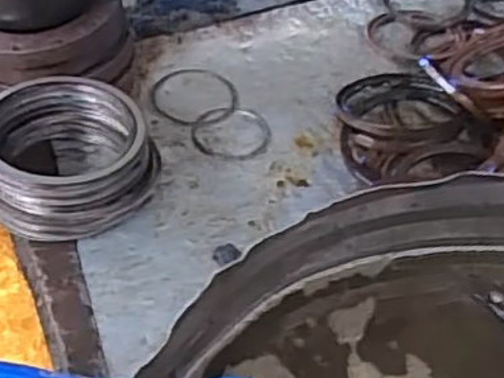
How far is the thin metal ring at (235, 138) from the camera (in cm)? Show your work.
Edges: (190, 139), (272, 132)
Actual span ≈ 12.6 cm
Span in the image = √((272 - 190)² + (139 - 132)²) = 82 px
Focal length ≈ 750 px
Depth = focal length · actual span / span in the image = 750 · 12.6 / 82 = 115.2 cm
